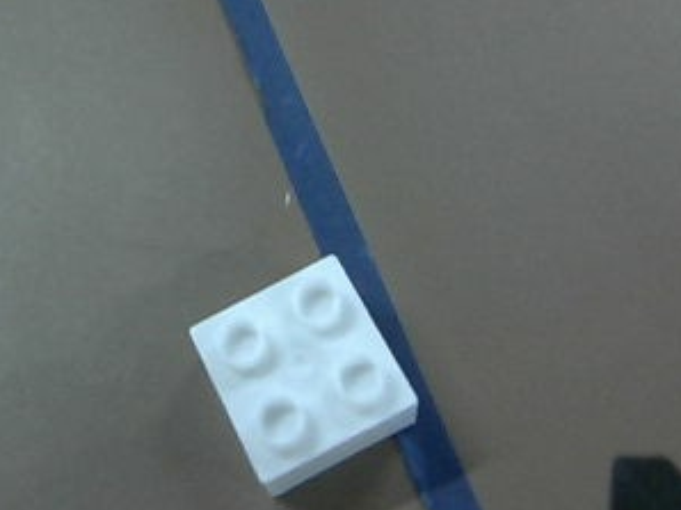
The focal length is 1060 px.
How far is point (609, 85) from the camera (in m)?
0.23
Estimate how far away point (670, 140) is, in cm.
22.5
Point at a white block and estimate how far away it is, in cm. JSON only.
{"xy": [314, 387], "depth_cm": 19.1}
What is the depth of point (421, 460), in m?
0.20
